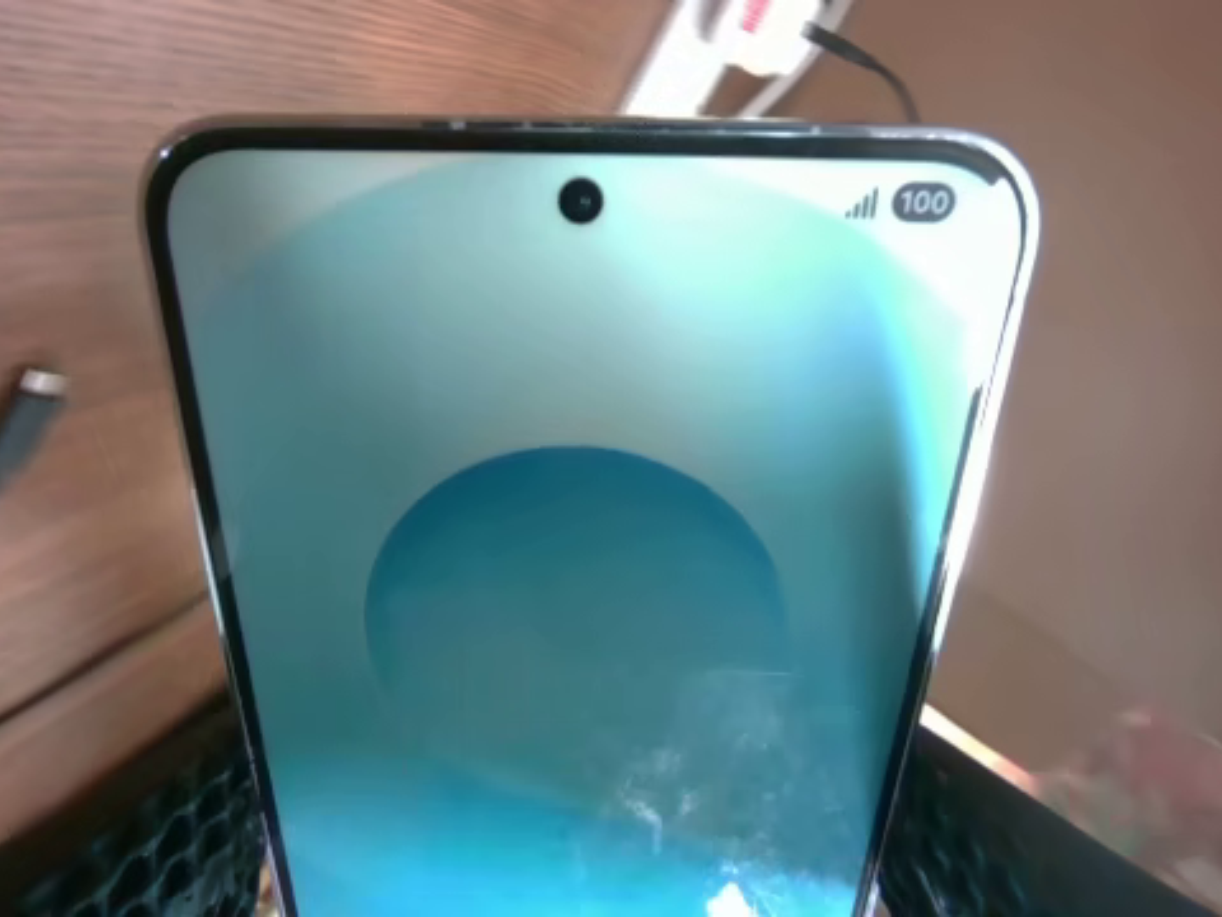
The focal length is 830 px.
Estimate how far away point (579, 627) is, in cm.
8.5
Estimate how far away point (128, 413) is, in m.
0.255
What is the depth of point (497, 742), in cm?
9.1
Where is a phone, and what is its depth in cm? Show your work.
Pixel: (594, 357)
Edges: (199, 518), (971, 518)
Span in the image = 971 - 199 = 772 px
Actual span ≈ 7.5 cm
Distance = focal length * actual span / span in the image = 830 * 7.5 / 772 = 8.1 cm
